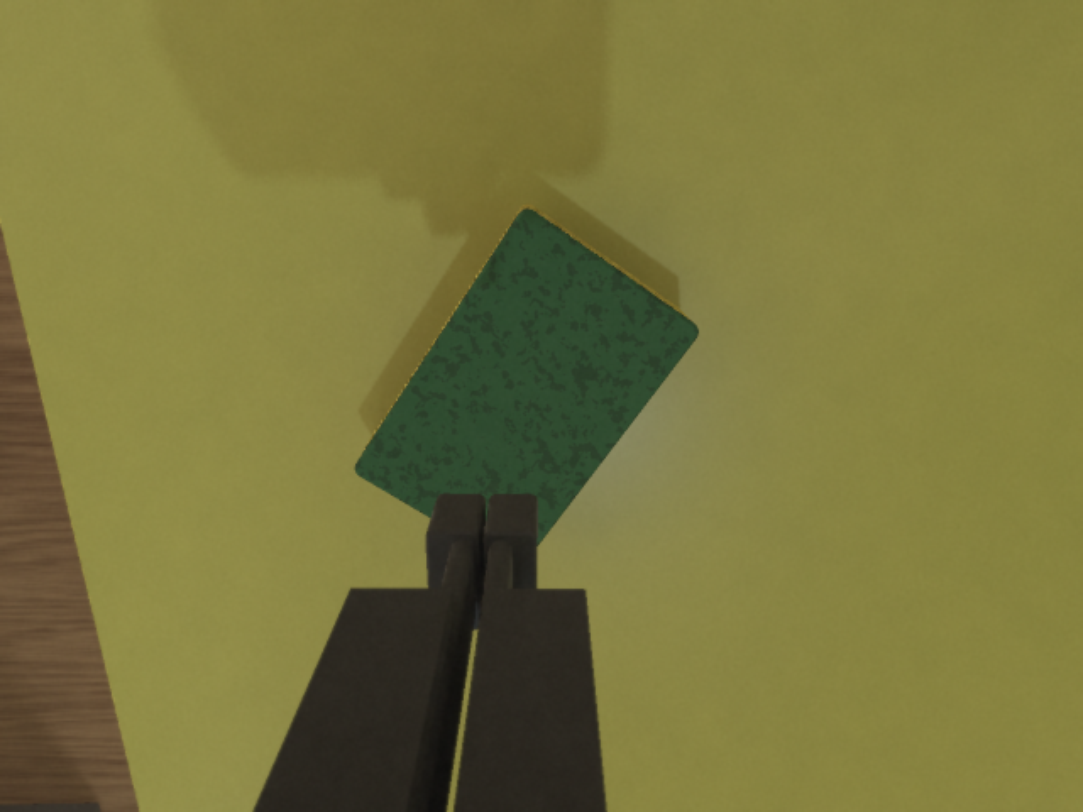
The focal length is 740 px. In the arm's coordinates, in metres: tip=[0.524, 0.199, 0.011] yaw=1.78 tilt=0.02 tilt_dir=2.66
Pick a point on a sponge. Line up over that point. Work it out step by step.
Sponge: at (528, 376)
Spot straight below the gripper: (507, 380)
Offset right in the picture ≈ 0.007 m
Offset up in the picture ≈ 0.001 m
Picture right, in the arm's axes = (cos(yaw), sin(yaw)) = (cos(1.78), sin(1.78)) = (-0.208, 0.978)
Picture up, in the arm's axes = (-sin(yaw), cos(yaw)) = (-0.978, -0.208)
Move = offset right · picture right + offset up · picture up = 0.007 · (-0.208, 0.978) + 0.001 · (-0.978, -0.208) = (-0.002, 0.007) m
New position = tip + move = (0.524, 0.199) + (-0.002, 0.007) = (0.522, 0.206) m
Distance to move = √((-0.002)² + 0.007²) = 0.007 m
Lined up before the move (within 0.02 m)? 0.007 < 0.02, so yes
